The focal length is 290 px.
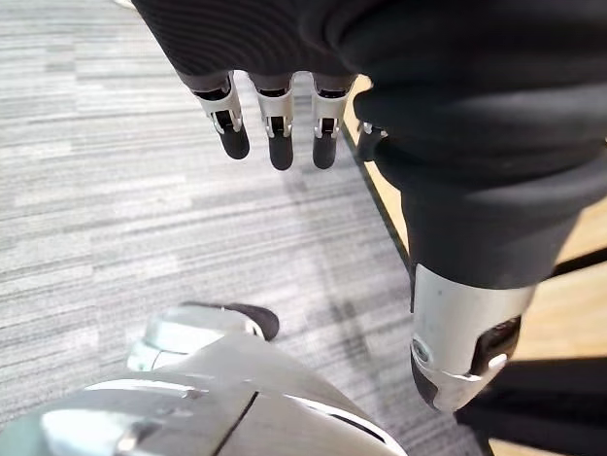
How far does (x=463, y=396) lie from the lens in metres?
0.10

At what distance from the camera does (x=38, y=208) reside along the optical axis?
0.57 meters

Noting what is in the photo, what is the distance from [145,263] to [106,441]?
1.688 ft

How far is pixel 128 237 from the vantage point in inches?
22.89

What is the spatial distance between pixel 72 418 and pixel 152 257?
0.50 meters

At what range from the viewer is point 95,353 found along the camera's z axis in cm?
49.4

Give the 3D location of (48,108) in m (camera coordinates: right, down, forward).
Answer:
(-0.567, -0.265, 0.671)

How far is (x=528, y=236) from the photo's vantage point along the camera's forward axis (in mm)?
59

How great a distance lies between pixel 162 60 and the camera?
2.597ft

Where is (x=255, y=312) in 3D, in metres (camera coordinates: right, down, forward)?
(-0.091, 0.162, 0.558)

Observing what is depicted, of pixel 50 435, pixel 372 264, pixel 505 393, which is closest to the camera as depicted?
pixel 50 435

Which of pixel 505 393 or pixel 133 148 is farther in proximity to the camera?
pixel 133 148

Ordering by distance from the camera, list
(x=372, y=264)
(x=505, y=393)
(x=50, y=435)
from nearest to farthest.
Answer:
(x=50, y=435) < (x=505, y=393) < (x=372, y=264)

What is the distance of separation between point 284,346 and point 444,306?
51.9 cm

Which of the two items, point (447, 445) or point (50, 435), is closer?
point (50, 435)

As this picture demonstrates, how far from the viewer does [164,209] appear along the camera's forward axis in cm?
62.0

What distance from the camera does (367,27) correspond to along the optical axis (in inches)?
2.13

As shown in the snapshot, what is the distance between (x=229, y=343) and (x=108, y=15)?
1003 millimetres

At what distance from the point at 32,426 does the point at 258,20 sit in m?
0.17

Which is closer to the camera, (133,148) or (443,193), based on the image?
(443,193)

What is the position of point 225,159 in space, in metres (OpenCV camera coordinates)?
(-0.182, -0.159, 0.700)

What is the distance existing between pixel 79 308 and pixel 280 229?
15.29 inches

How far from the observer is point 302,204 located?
2.262 ft
